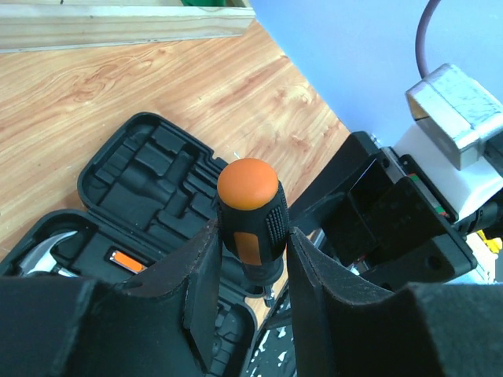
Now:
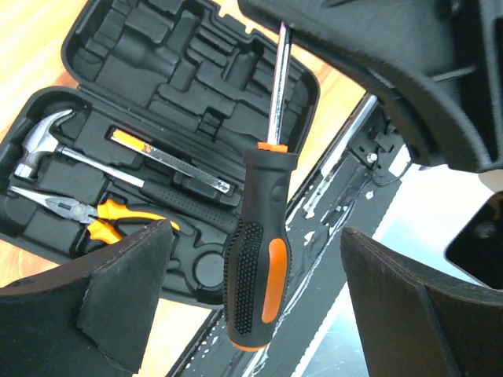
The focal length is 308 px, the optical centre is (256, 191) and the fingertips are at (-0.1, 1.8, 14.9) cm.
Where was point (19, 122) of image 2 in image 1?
[24, 242]
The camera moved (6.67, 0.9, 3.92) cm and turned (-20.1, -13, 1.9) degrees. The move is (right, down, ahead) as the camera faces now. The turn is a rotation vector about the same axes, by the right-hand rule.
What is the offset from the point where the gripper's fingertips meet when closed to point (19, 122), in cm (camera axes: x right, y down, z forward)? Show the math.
Match in image 1: (24, 242)
Lens distortion: small
Without the rotation = (24, 242) rotated by (20.1, 13, -1.9) degrees = (119, 139)
Shift in x = 119 - 19 = 100 px
Pixels from centre = 119 - 256 = -137 px
Depth = (focal length · move right - pixels from centre · move ahead) / shift = (308 · 6.67 - (-137) · 3.92) / 100 = (2054.36 - (-537.04)) / 100 = 2591.4 / 100 = 25.9 cm
Right of the camera ≈ -20.3 cm
Down from the camera ≈ -5.9 cm
From the fingertips = (right, down, depth) - fingertips = (-20.3, -5.9, 25.9) - (-0.1, 1.8, 14.9) = (-20.2, -7.7, 11.0) cm
If I closed now, would that point be between the fingertips? no
